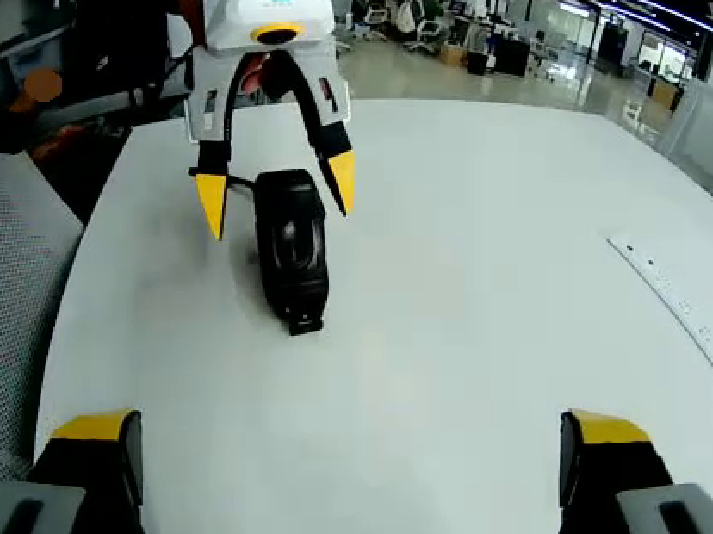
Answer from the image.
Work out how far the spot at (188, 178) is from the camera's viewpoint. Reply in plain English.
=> Close to 386 mm.
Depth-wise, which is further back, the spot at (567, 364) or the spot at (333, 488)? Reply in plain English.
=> Farther: the spot at (567, 364)
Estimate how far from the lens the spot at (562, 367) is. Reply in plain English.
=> It's 242 mm away.
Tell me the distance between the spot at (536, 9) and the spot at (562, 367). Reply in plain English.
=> Close to 6473 mm.
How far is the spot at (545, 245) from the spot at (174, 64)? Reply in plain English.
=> My estimate is 1185 mm.
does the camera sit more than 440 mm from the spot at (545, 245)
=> No.
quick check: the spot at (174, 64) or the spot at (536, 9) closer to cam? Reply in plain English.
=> It looks like the spot at (174, 64) is nearer.
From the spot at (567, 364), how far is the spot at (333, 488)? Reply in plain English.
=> It comes to 194 mm.
